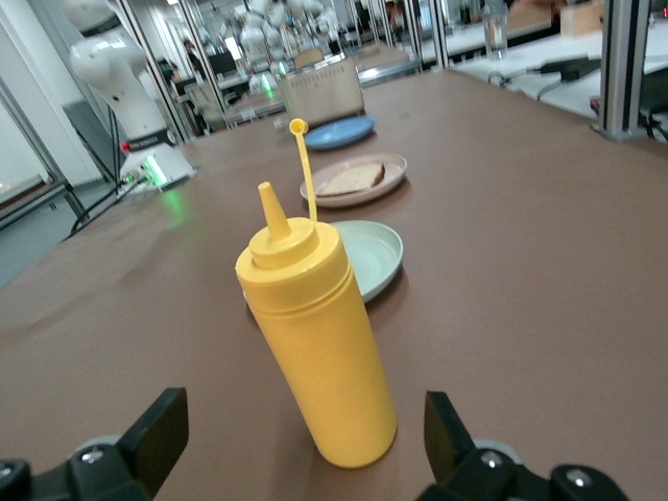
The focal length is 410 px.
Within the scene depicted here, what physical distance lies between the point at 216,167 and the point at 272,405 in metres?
0.989

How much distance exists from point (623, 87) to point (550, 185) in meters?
0.207

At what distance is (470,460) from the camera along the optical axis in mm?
104

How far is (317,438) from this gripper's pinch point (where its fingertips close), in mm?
132

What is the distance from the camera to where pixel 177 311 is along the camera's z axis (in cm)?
52.7

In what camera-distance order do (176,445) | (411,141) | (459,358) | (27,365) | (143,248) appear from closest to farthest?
(176,445), (459,358), (27,365), (143,248), (411,141)

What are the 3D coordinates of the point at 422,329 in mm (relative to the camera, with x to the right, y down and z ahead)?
(80, 72, 378)

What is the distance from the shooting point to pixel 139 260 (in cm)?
72.4

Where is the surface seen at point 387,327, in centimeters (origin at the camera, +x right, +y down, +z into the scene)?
(5.0, 7.3, 39.4)

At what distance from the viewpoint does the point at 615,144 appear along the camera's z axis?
1.985 ft

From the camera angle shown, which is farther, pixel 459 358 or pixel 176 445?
pixel 459 358

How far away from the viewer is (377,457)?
0.277 metres

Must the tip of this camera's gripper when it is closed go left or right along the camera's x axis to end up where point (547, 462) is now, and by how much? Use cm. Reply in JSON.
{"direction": "right", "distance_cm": 14.1}

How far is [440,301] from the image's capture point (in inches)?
15.95

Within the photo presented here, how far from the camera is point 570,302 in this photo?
357 mm

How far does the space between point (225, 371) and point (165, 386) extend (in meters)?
0.065

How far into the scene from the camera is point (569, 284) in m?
0.377

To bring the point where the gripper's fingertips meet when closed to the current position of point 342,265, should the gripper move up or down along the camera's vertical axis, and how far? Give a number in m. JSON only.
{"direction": "up", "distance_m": 0.053}

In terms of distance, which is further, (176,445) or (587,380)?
(587,380)

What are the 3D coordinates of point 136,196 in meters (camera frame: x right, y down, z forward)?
(-0.577, -0.160, 1.157)

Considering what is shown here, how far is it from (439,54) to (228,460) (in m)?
1.796

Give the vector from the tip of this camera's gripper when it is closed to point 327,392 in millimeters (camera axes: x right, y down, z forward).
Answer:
(5, 25, 79)

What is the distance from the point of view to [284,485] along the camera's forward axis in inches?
11.05

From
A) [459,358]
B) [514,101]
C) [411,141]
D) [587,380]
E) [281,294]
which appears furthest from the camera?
[514,101]

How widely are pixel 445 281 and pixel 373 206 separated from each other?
248mm

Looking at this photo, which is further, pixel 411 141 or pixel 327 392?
pixel 411 141

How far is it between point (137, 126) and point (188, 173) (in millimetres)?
181
